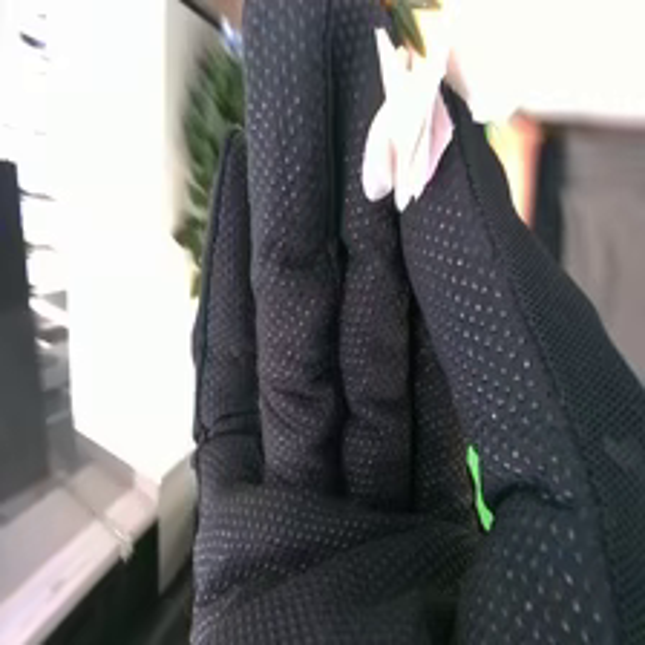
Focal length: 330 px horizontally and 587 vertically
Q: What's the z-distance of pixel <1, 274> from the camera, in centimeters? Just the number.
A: 58.1
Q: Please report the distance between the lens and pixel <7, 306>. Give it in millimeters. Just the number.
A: 591
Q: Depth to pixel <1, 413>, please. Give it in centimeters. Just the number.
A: 60.1
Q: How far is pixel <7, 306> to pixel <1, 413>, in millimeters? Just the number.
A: 114
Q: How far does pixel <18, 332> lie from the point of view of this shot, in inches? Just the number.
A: 24.0
